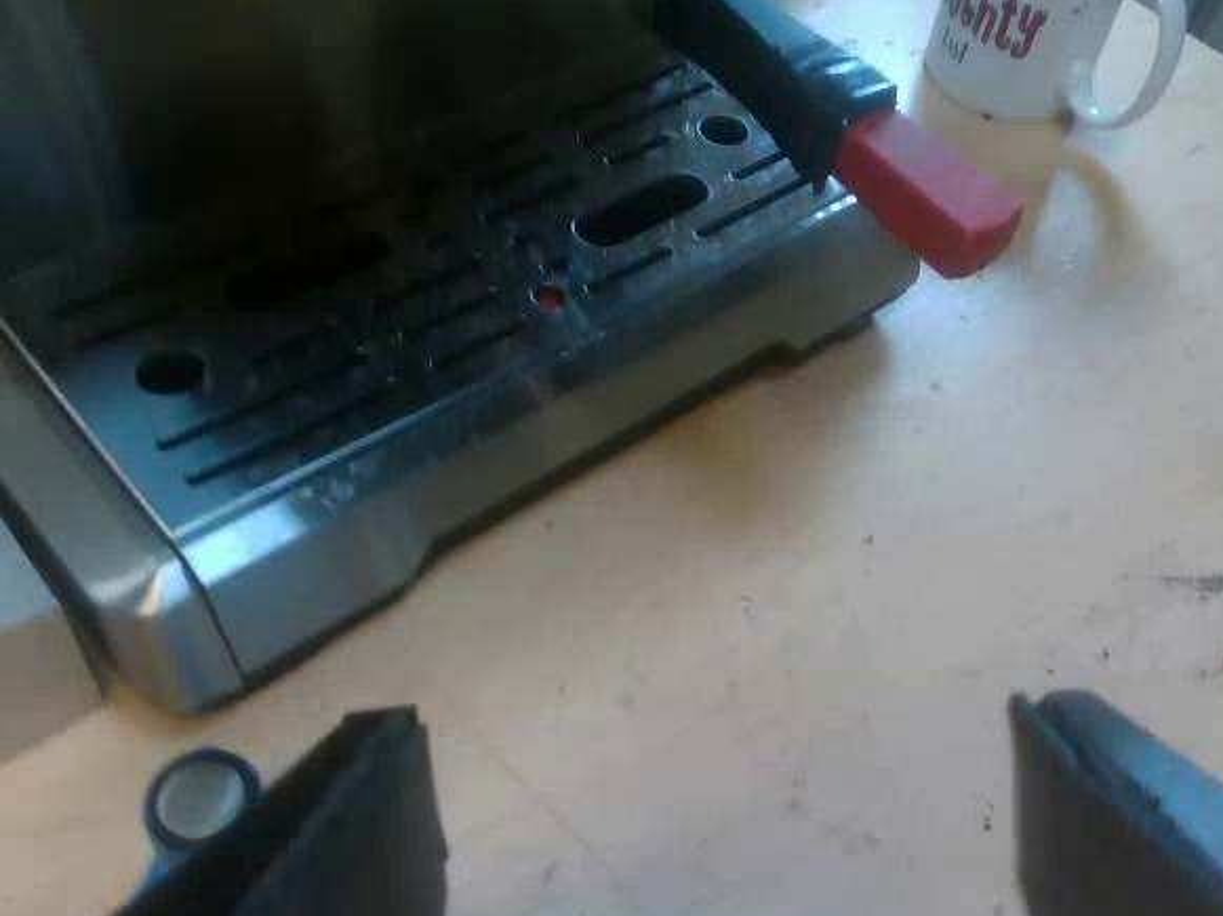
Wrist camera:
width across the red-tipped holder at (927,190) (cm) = 2.6
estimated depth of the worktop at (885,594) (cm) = 42.5
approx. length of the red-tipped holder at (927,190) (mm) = 49
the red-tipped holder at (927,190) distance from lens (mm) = 314
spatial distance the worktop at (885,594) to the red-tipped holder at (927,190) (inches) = 6.1
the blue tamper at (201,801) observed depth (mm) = 277
